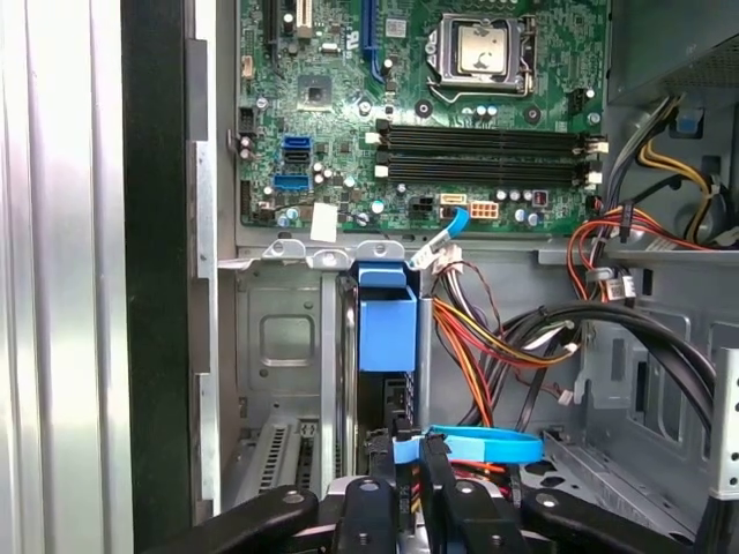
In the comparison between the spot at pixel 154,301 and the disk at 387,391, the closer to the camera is the spot at pixel 154,301.
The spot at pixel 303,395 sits 321 millimetres from the camera.
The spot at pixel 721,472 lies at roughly 180 millimetres from the camera.
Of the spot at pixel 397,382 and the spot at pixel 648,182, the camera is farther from the spot at pixel 648,182.
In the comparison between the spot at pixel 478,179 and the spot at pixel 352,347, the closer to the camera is the spot at pixel 352,347.
